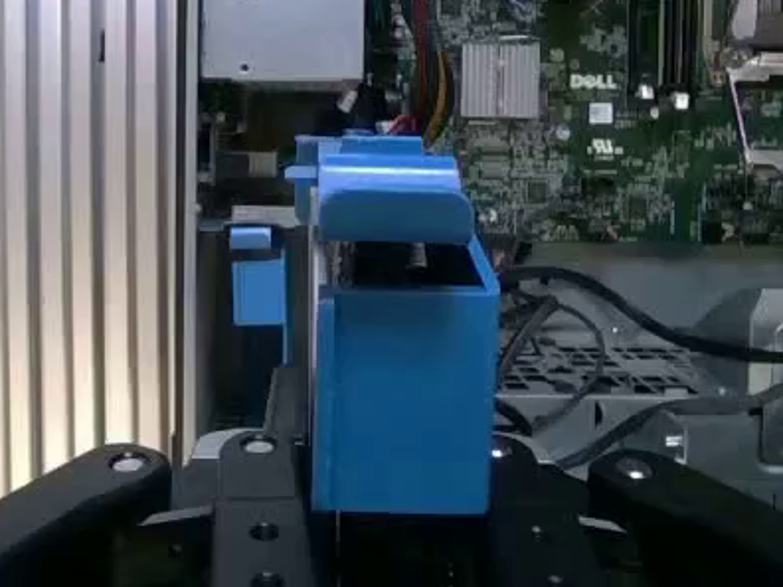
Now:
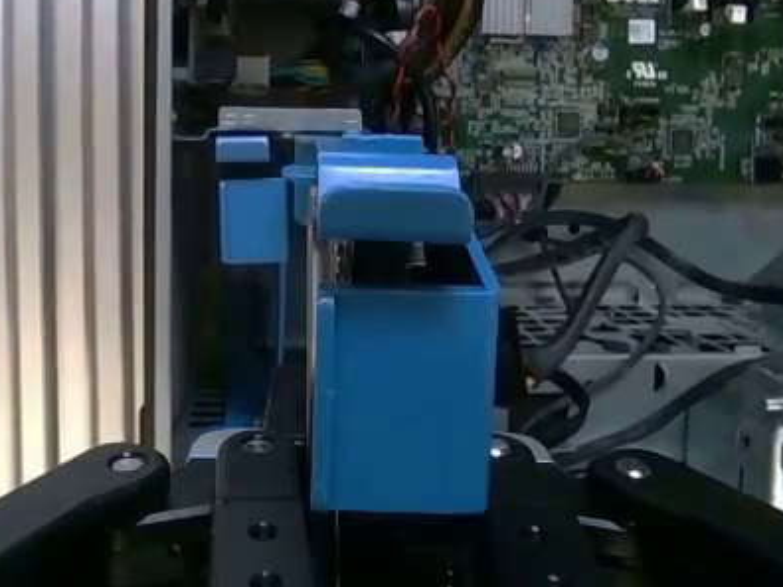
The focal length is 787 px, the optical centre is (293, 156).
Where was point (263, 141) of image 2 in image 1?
[267, 232]
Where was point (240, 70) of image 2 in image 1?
[252, 165]
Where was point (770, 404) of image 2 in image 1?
[668, 440]
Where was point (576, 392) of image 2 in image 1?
[524, 426]
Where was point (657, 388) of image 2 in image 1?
[596, 423]
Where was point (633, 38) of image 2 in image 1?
[593, 119]
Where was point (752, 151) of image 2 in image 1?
[698, 215]
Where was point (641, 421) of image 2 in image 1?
[581, 451]
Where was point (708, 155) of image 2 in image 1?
[660, 219]
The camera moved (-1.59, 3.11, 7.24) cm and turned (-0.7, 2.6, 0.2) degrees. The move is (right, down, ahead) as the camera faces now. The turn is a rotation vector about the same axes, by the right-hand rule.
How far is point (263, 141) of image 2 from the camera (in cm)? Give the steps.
Same point in image 1: (267, 232)
Lens distortion: small
With the camera's turn undone = (267, 232) rotated by (0.7, -2.6, -0.2) degrees = (231, 223)
Shift in y = 223 - 141 = 82 px
Pixels from centre = 223 - 156 = 67 px
Depth = (focal length * move down - pixels from centre * move ahead) / shift = (787 * 3.11 - 67 * 7.24) / 82 = (2447.57 - 485.08) / 82 = 1962.49 / 82 = 23.9 cm
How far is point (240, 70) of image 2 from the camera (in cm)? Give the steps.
Same point in image 1: (252, 165)
Lens distortion: small
With the camera's turn undone = (252, 165) rotated by (0.7, -2.6, -0.2) degrees = (216, 156)
Shift in y = 156 - 70 = 86 px
Pixels from centre = 156 - 156 = 0 px
Depth = (focal length * move down - pixels from centre * move ahead) / shift = (787 * 3.11 - 0 * 7.24) / 86 = (2447.57 - 0) / 86 = 2447.57 / 86 = 28.5 cm
